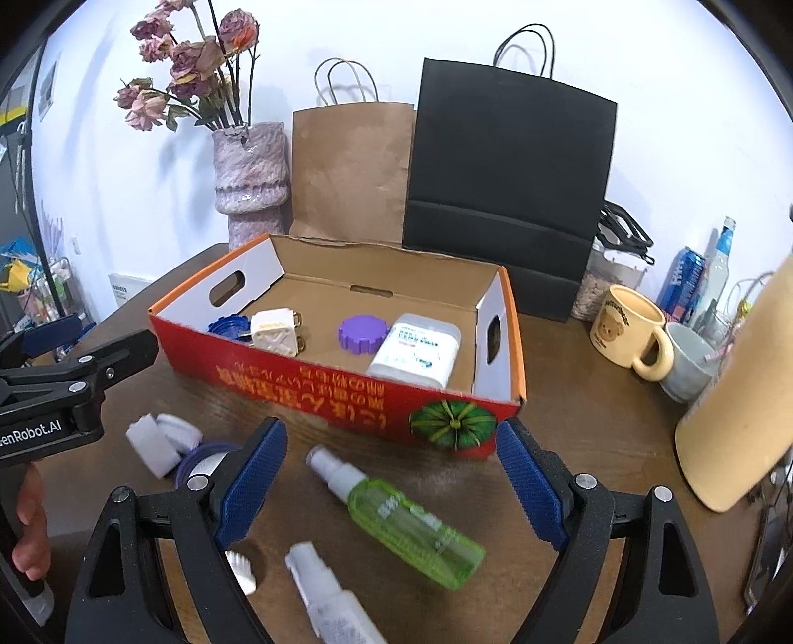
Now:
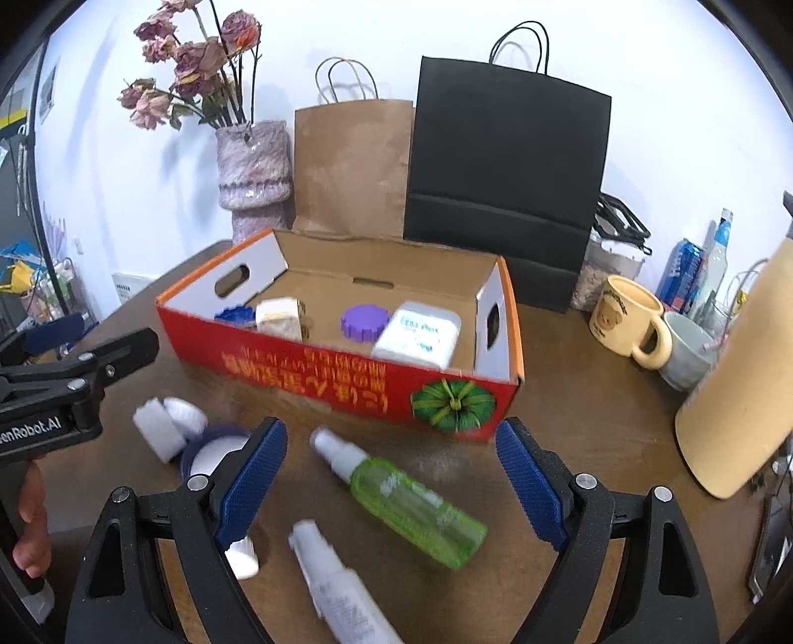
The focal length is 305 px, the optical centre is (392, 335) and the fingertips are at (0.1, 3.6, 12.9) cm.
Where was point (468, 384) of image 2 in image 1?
[468, 405]
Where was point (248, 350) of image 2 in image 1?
[243, 365]
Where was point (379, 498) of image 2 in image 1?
[376, 519]
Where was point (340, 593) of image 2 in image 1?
[338, 616]
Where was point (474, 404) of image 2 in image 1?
[474, 424]
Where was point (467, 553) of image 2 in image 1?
[465, 574]
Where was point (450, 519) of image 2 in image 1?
[449, 542]
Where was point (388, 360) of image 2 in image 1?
[386, 379]
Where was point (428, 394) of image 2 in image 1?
[427, 413]
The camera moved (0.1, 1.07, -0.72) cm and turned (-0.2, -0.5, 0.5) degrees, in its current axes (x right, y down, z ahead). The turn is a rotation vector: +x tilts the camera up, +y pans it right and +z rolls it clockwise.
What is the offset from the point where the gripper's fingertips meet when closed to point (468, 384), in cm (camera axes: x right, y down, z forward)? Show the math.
Match in image 1: (468, 405)
Lens distortion: too large to triangulate
Estimated depth ≈ 18.6 cm
Right of the camera ≈ 4.8 cm
Down from the camera ≈ 3.1 cm
From the fingertips = (right, down, depth) - fingertips = (4.8, 3.1, 18.6) - (0.1, 3.6, 12.9) = (4.7, -0.5, 5.7) cm
Between the fingers? no
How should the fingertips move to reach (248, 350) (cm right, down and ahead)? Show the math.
Match in image 1: (243, 365)
Lens distortion: small
With the camera's turn undone = (243, 365) rotated by (0.2, 0.5, -0.5) degrees = (247, 365)
Disparity in y = 365 - 350 = 15 px
Pixels from centre = 365 - 335 = 30 px
Depth = (focal length · move down - pixels from centre · move ahead) / disparity = (305 · 1.07 - 30 · (-0.72)) / 15 = (326.35 - (-21.6)) / 15 = 347.95 / 15 = 23.2 cm
Right of the camera ≈ -11.9 cm
Down from the camera ≈ 1.3 cm
From the fingertips = (right, down, depth) - fingertips = (-11.9, 1.3, 23.2) - (0.1, 3.6, 12.9) = (-12.0, -2.3, 10.3) cm
Between the fingers? no
